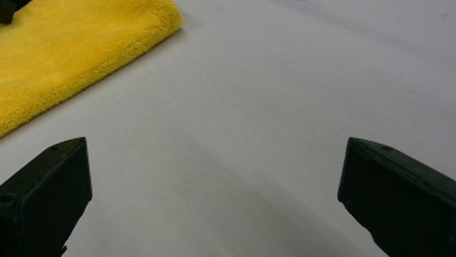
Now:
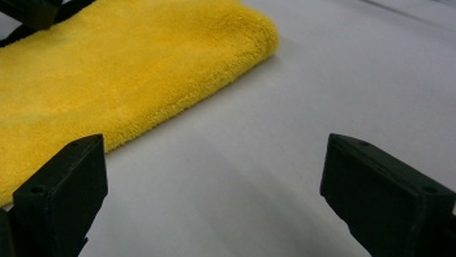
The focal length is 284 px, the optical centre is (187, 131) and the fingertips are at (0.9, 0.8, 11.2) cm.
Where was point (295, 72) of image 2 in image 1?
[198, 42]
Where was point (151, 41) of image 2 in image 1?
[83, 23]
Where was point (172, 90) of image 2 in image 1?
[94, 58]
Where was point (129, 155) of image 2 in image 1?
[64, 112]
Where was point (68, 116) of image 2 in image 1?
[11, 83]
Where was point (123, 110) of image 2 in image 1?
[56, 76]
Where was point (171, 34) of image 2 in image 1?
[99, 17]
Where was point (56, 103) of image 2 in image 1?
[3, 76]
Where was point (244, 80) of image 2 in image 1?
[156, 49]
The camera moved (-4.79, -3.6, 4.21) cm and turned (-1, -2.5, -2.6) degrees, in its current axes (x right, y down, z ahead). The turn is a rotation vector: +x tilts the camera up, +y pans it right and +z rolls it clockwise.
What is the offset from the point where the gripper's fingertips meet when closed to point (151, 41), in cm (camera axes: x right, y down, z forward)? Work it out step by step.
Same point in image 1: (83, 23)
Lens distortion: small
Corrected for the turn = (83, 23) rotated by (1, 2.5, 2.6) degrees = (101, 15)
Parallax in x = 101 - 151 = -50 px
Pixels from centre = 101 - 187 = -86 px
Depth = (focal length · move right - pixels from centre · move ahead) / parallax = (284 · (-4.79) - (-86) · 4.21) / (-50) = (-1360.36 - (-362.06)) / (-50) = -998.3 / (-50) = 20.0 cm
Right of the camera = (x - centre x) · depth / focal length = (151 - 187) · 20.0 / 284 = -2.5 cm
Down from the camera = (y - centre y) · depth / focal length = (41 - 131) · 20.0 / 284 = -6.3 cm
Offset = (right, down, depth) - fingertips = (-2.5, -6.3, 20.0) - (0.9, 0.8, 11.2) = (-3.4, -7.1, 8.8) cm
Between the fingers? no
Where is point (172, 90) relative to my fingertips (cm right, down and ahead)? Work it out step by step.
Same point in image 1: (94, 58)
Lens distortion: small
Corrected for the turn = (94, 58) rotated by (1, 2.5, 2.6) degrees = (111, 50)
Parallax in x = 111 - 172 = -61 px
Pixels from centre = 111 - 187 = -76 px
Depth = (focal length · move right - pixels from centre · move ahead) / parallax = (284 · (-4.79) - (-76) · 4.21) / (-61) = (-1360.36 - (-319.96)) / (-61) = -1040.4 / (-61) = 17.1 cm
Right of the camera = (x - centre x) · depth / focal length = (172 - 187) · 17.1 / 284 = -0.9 cm
Down from the camera = (y - centre y) · depth / focal length = (90 - 131) · 17.1 / 284 = -2.5 cm
Offset = (right, down, depth) - fingertips = (-0.9, -2.5, 17.1) - (0.9, 0.8, 11.2) = (-1.8, -3.3, 5.9) cm
Between the fingers? no
